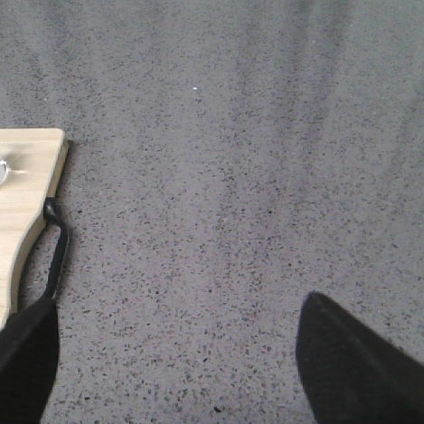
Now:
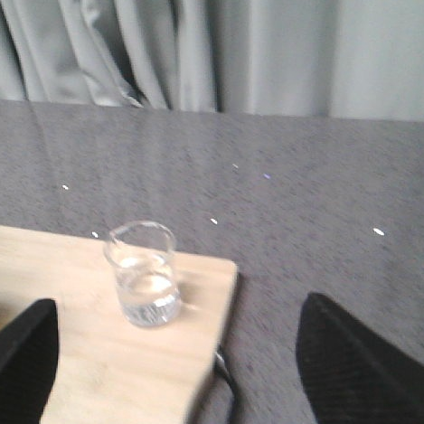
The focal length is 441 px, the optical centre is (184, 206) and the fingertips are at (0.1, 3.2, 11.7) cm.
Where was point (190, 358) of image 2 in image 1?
[19, 211]
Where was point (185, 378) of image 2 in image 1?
[16, 226]
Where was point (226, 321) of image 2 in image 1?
[54, 178]
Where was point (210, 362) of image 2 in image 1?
[38, 210]
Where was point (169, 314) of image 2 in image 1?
out of view
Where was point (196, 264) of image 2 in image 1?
[24, 136]
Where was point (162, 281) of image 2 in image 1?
out of view
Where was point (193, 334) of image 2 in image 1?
[22, 192]
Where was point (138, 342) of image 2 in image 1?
out of view
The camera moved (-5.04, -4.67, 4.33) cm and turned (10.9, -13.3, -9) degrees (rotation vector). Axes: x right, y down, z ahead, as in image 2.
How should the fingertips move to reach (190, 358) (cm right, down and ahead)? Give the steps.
Match in image 1: (19, 211)
Lens distortion: small
Corrected for the turn = (19, 211) rotated by (-10.9, 13.3, 9) degrees = (121, 276)
Parallax in y = 276 - 358 = -82 px
Pixels from centre = 276 - 206 = 70 px
Depth = (focal length · move down - pixels from centre · move ahead) / parallax = (441 · (-4.67) - 70 · 4.33) / (-82) = (-2059.47 - 303.1) / (-82) = -2362.57 / (-82) = 28.8 cm
Right of the camera = (x - centre x) · depth / focal length = (190 - 184) · 28.8 / 441 = 0.4 cm
Down from the camera = (y - centre y) · depth / focal length = (358 - 206) · 28.8 / 441 = 9.9 cm
From the fingertips = (right, down, depth) - fingertips = (0.4, 9.9, 28.8) - (0.1, 3.2, 11.7) = (0.3, 6.7, 17.1) cm
If I closed now, would that point be between the fingertips? no
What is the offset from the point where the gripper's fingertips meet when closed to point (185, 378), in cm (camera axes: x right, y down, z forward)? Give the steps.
Match in image 1: (16, 226)
Lens distortion: small
Corrected for the turn = (16, 226) rotated by (-10.9, 13.3, 9) degrees = (116, 290)
Parallax in y = 290 - 378 = -88 px
Pixels from centre = 290 - 206 = 84 px
Depth = (focal length · move down - pixels from centre · move ahead) / parallax = (441 · (-4.67) - 84 · 4.33) / (-88) = (-2059.47 - 363.72) / (-88) = -2423.19 / (-88) = 27.5 cm
Right of the camera = (x - centre x) · depth / focal length = (185 - 184) · 27.5 / 441 = 0.1 cm
Down from the camera = (y - centre y) · depth / focal length = (378 - 206) · 27.5 / 441 = 10.7 cm
From the fingertips = (right, down, depth) - fingertips = (0.1, 10.7, 27.5) - (0.1, 3.2, 11.7) = (0.0, 7.5, 15.8) cm
If I closed now, would that point be between the fingertips? no
